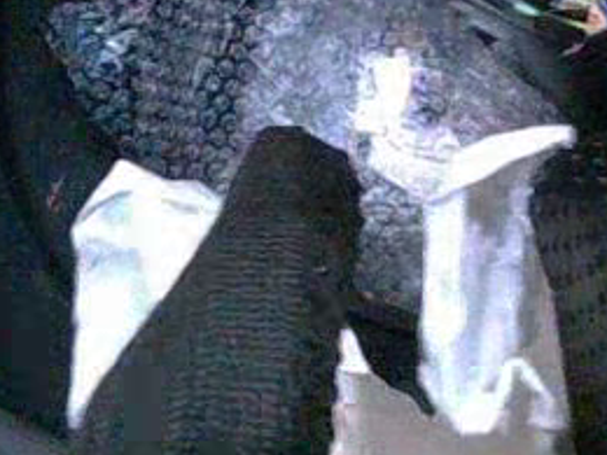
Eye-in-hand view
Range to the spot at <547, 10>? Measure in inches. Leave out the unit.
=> 13.8
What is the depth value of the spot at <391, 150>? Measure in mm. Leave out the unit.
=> 327
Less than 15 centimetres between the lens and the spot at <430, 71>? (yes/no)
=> No
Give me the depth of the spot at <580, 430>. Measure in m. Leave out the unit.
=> 0.075
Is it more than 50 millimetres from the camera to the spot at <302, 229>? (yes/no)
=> Yes
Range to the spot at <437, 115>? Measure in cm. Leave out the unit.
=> 33.1
